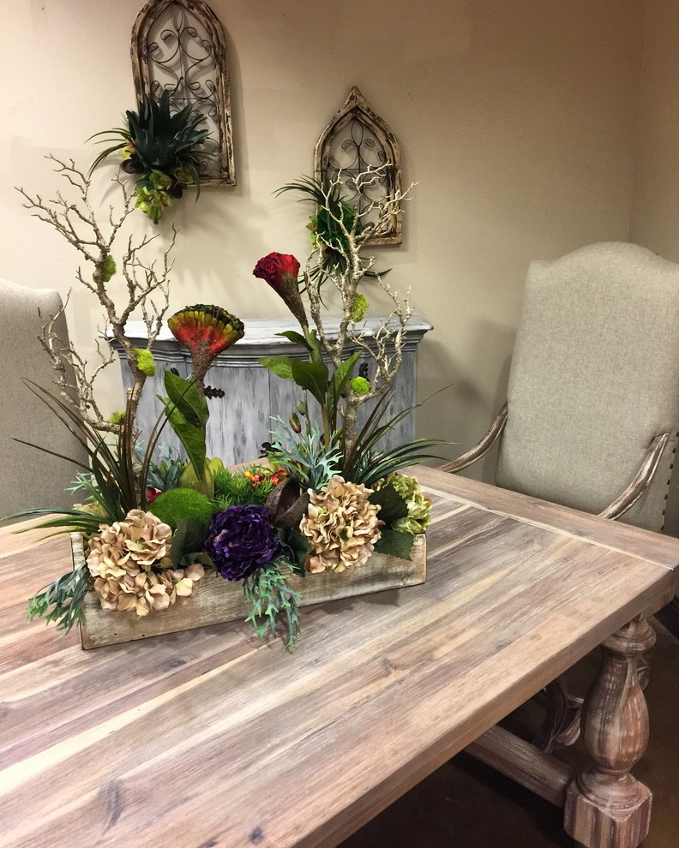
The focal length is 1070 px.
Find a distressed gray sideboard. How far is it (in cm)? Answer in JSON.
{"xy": [258, 385], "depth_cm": 307.4}
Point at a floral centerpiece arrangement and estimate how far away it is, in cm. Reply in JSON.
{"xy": [201, 495], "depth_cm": 177.4}
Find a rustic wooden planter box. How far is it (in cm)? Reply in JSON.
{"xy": [232, 602], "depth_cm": 173.6}
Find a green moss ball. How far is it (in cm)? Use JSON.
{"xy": [181, 506], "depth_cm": 173.4}
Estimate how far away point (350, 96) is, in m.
3.466
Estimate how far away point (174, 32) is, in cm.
319.2
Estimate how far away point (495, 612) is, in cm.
176.7
